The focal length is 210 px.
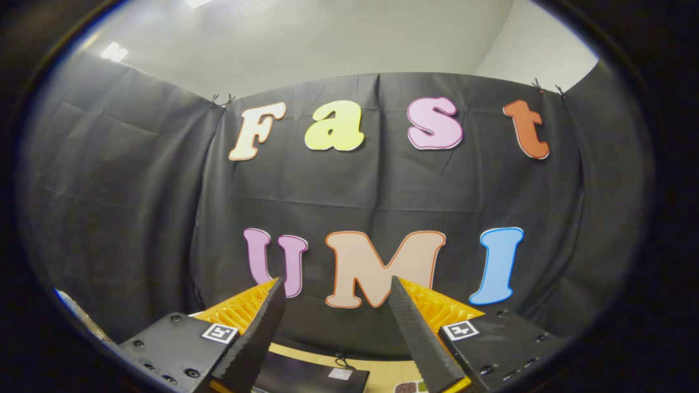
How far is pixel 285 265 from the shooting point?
67.9cm

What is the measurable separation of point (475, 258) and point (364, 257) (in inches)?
13.46

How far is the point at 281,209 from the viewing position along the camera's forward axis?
2.332 feet

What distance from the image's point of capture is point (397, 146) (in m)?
0.64

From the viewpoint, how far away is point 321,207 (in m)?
0.67

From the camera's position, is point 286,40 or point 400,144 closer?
point 400,144

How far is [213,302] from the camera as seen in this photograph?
73.5 cm

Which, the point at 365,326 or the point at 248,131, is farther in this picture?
the point at 248,131

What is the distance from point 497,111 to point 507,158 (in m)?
0.21

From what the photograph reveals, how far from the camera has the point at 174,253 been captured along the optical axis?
2.225 ft

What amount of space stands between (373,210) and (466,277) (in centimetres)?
38.0

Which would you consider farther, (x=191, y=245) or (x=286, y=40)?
(x=286, y=40)

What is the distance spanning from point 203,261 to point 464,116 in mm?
1278

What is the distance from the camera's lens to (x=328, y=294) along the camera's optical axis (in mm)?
625

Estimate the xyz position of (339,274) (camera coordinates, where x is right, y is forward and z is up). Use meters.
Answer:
(-0.029, 0.621, -0.279)

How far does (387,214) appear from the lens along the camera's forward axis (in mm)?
614

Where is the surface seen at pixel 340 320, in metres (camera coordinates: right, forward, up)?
(-0.026, 0.604, -0.485)
